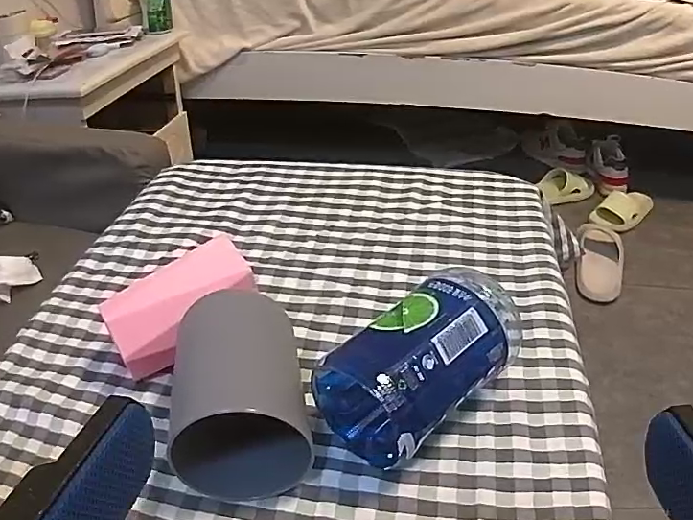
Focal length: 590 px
Which is nearer to bumping into the top border of the picture: the grey cup or the pink block at (140, 318)?
the pink block
To drag the grey cup toward the centre of the photo, which way should it be pulled, right or left?
right
If this image loads line by line from the bottom up, which of the grey cup or the pink block at (140, 318) appears on screen first?
the grey cup
